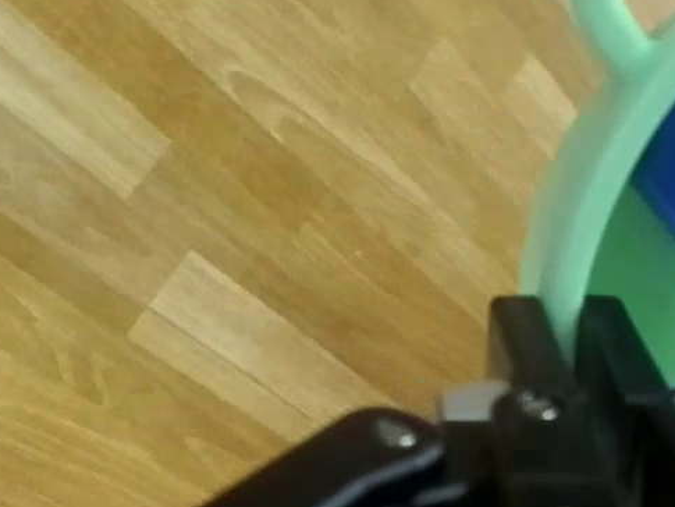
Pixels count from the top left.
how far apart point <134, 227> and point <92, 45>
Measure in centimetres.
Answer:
6.9
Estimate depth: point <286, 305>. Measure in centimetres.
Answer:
42.9
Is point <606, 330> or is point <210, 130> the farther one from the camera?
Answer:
point <210, 130>
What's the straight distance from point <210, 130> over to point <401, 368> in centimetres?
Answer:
15.3
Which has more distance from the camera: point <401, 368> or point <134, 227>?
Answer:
point <401, 368>
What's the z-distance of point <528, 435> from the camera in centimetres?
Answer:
12.1
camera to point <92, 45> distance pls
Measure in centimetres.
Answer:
35.4
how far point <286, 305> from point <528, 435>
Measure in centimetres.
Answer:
31.1
